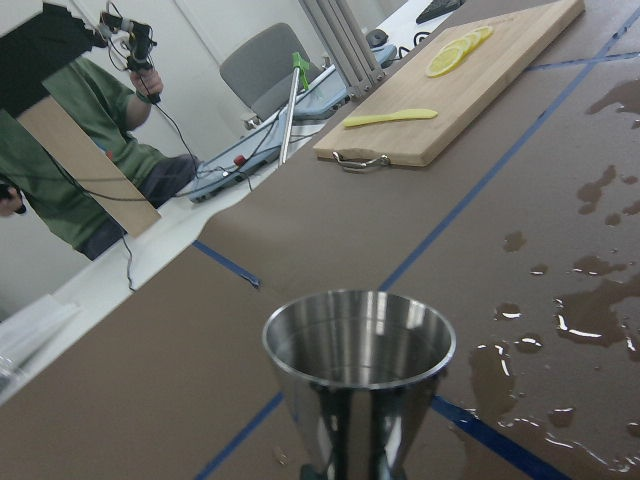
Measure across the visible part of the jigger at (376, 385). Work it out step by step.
Actual size ≈ 5.1 cm
Endpoints: (280, 385), (436, 385)
Size in the image = 436 - 280 = 156 px
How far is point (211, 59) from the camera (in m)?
2.543
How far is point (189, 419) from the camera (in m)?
0.400
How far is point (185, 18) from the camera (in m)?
2.434
